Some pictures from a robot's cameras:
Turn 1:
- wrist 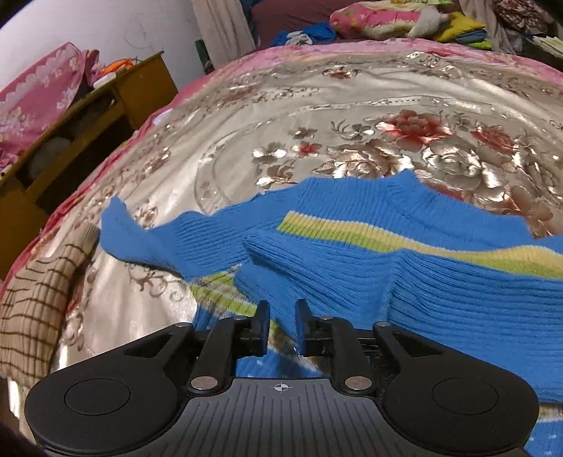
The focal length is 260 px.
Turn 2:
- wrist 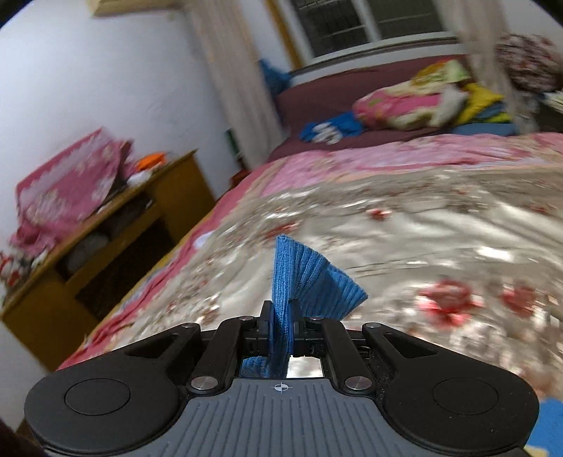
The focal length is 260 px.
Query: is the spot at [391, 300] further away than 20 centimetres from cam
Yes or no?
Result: Yes
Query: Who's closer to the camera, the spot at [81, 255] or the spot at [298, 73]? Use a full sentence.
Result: Of the spot at [81, 255] and the spot at [298, 73], the lower depth value goes to the spot at [81, 255].
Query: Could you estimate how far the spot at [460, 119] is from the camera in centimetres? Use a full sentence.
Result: The range from the camera to the spot at [460, 119] is 110.7 centimetres.
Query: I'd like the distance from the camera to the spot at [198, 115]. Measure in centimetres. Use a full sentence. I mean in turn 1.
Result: The spot at [198, 115] lies at roughly 58.0 centimetres from the camera.
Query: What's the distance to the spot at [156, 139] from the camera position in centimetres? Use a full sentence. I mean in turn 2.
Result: Looking through the camera, the spot at [156, 139] is about 168.6 centimetres away.
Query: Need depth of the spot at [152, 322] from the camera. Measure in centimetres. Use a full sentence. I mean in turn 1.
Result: Along the camera's viewing axis, the spot at [152, 322] is 21.9 centimetres out.
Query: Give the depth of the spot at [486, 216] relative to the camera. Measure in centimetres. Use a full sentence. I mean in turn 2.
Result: The camera's distance to the spot at [486, 216] comes out to 42.8 centimetres.
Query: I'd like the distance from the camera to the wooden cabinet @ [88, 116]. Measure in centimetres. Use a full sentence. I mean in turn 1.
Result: The range from the camera to the wooden cabinet @ [88, 116] is 86.6 centimetres.
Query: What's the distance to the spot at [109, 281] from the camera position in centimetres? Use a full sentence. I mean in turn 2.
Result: The camera is separated from the spot at [109, 281] by 102.1 centimetres.
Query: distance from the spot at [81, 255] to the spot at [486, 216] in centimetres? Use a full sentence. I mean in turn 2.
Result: Between the spot at [81, 255] and the spot at [486, 216], the distance is 140.8 centimetres.
